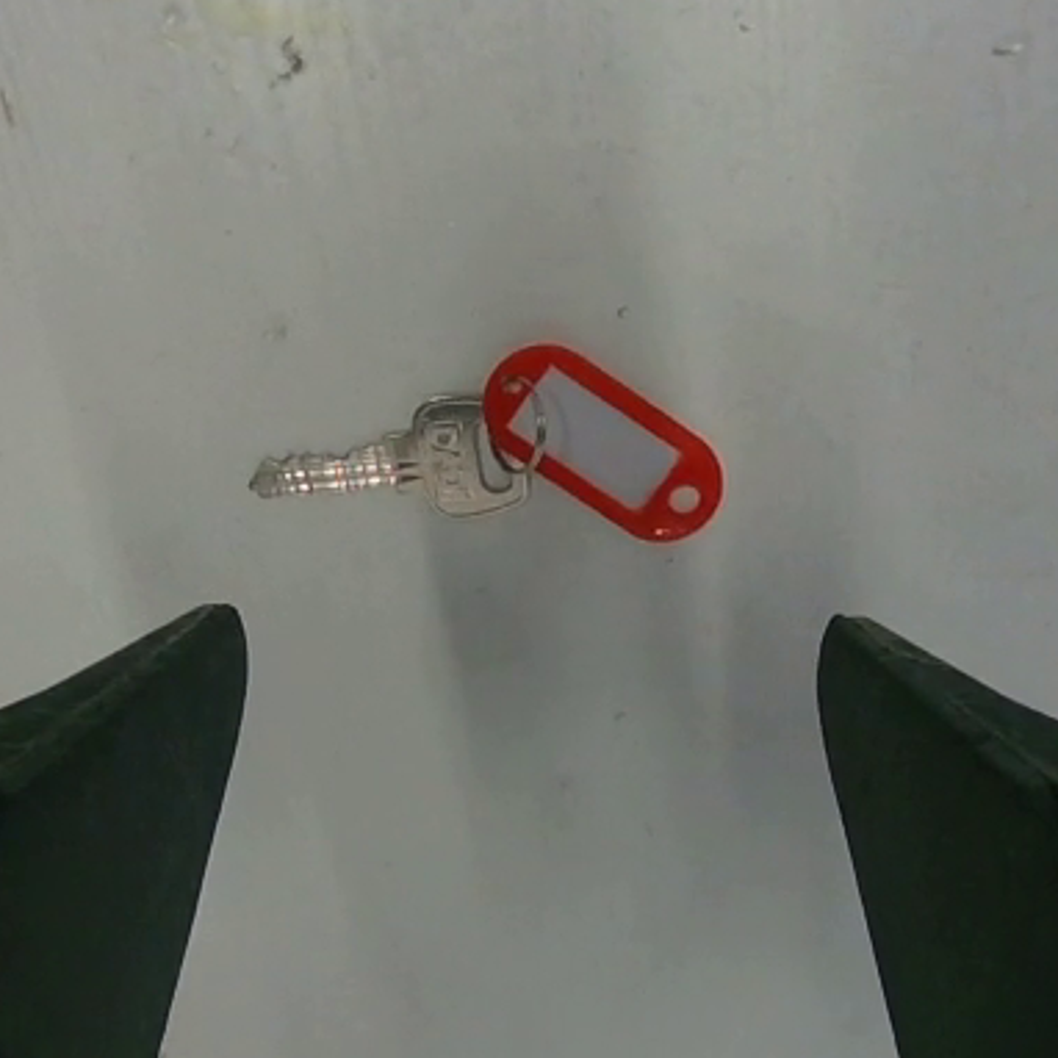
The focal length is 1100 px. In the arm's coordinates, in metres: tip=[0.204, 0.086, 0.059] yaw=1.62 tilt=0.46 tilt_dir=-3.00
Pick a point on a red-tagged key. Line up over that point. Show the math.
Red-tagged key: at (560, 411)
Spot straight below the gripper: (548, 478)
Offset right in the picture ≈ 0.002 m
Offset up in the picture ≈ 0.013 m
Picture right, in the arm's axes = (cos(yaw), sin(yaw)) = (cos(1.62), sin(1.62)) = (-0.049, 0.999)
Picture up, in the arm's axes = (-sin(yaw), cos(yaw)) = (-0.999, -0.049)
Move = offset right × picture right + offset up × picture up = 0.002 × (-0.049, 0.999) + 0.013 × (-0.999, -0.049) = (-0.013, 0.001) m
Target = tip + move = (0.204, 0.086) + (-0.013, 0.001) = (0.191, 0.087) m
Distance to move = √((-0.013)² + 0.001²) = 0.013 m
Already lined up (within 0.02 m)? 0.013 < 0.02, so yes
